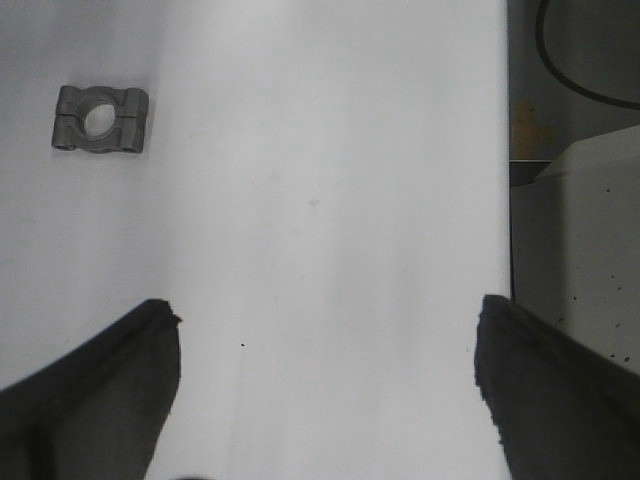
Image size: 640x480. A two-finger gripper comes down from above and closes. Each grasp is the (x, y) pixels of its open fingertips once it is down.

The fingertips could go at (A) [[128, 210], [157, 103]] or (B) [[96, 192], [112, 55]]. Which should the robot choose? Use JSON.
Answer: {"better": "B", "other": "slips"}

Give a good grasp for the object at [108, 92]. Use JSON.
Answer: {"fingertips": [[95, 171], [111, 74]]}

